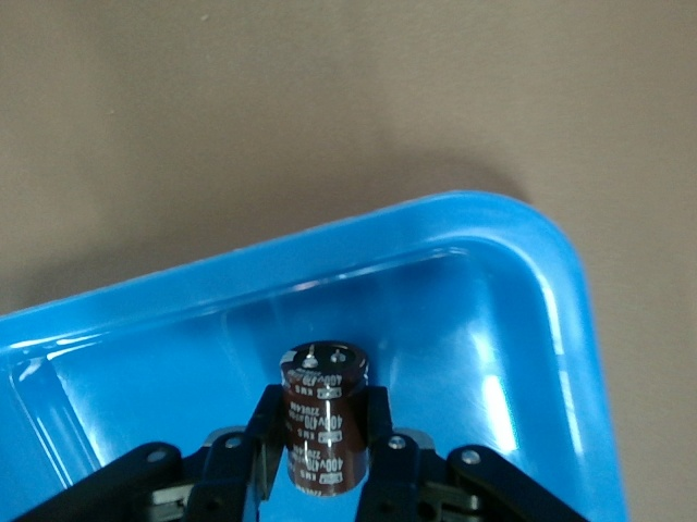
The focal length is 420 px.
(1) Estimate the camera's range to the blue tray located at column 545, row 326. I need it in inches.
Solution: approx. 5.1 inches
(2) closer to camera: the dark brown capacitor located at column 323, row 419 or the spot at pixel column 82, row 485?
Solution: the spot at pixel column 82, row 485
(3) How far away does the spot at pixel column 426, row 199 sit from the point where this was shot? I need it in inches.
Solution: approx. 4.8 inches
(4) Camera distance of the spot at pixel column 480, row 432? I need it in inches.
Solution: approx. 6.7 inches
(5) Estimate the distance that separates the dark brown capacitor located at column 323, row 419 and the blue tray located at column 545, row 326. I need it in inches.
Solution: approx. 2.9 inches
